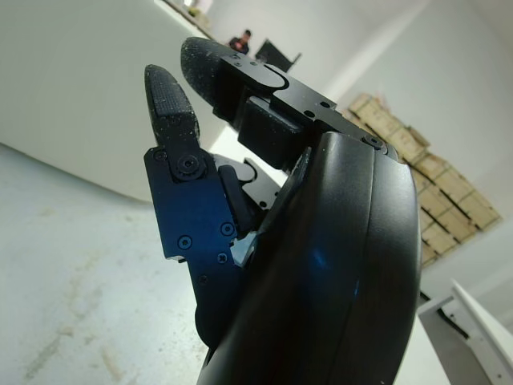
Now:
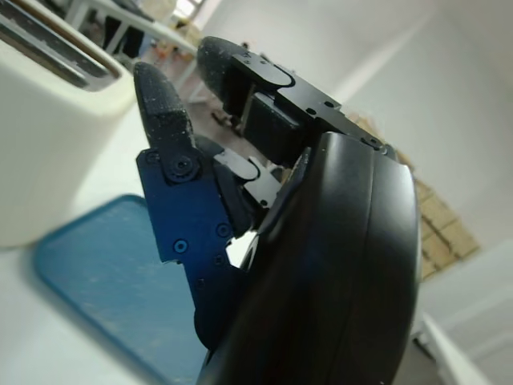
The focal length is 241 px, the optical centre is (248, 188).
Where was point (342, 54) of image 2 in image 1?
[345, 35]
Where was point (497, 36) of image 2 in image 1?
out of view
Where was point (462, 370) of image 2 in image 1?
[496, 331]
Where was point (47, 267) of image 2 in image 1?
hidden
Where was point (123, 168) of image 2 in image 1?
hidden
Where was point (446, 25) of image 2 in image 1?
out of view
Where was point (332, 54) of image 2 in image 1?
[334, 37]
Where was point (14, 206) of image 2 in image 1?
hidden
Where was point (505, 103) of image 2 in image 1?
out of view
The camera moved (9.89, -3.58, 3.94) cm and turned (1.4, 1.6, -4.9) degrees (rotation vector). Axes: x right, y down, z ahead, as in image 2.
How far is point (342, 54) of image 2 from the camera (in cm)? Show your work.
Same point in image 1: (345, 35)
Lens distortion: small
With the camera's turn undone = (345, 35) rotated by (-1.4, -1.6, 4.9) degrees = (348, 53)
Parallax in x = 348 − 342 = 6 px, too small to triangulate
Estimated depth ≈ 322.3 cm
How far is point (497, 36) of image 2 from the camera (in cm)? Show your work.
Same point in image 1: out of view, so can't triangulate
Estimated depth ≈ 241.3 cm
